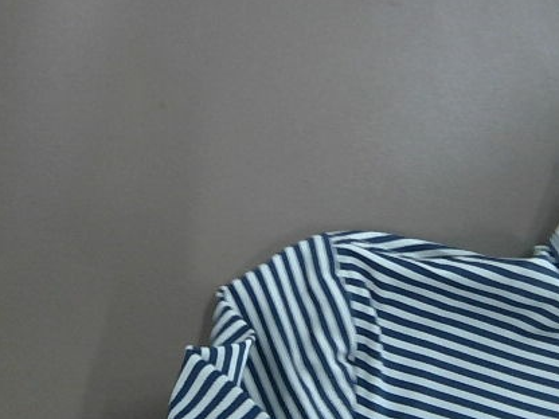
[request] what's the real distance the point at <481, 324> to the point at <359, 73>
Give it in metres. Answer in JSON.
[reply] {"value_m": 0.127}
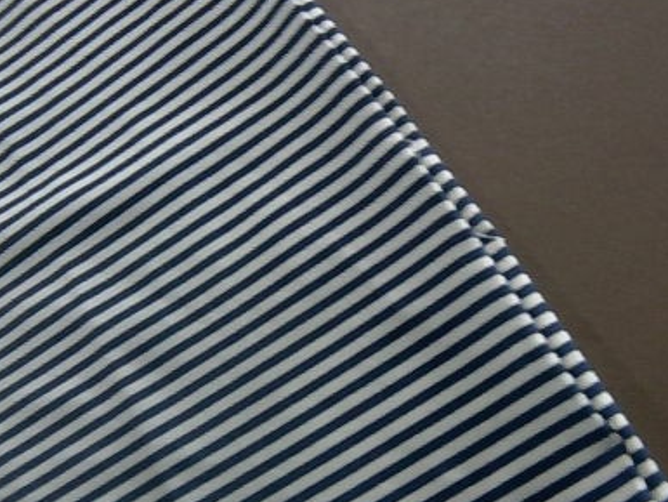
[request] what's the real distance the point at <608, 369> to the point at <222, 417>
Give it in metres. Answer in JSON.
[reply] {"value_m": 0.111}
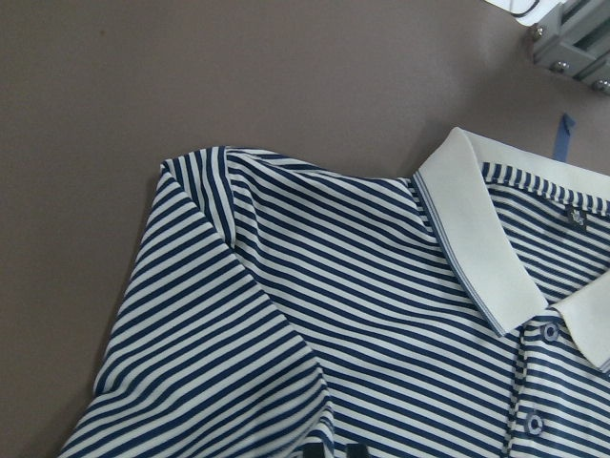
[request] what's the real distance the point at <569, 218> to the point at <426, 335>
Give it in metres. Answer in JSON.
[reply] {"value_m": 0.121}
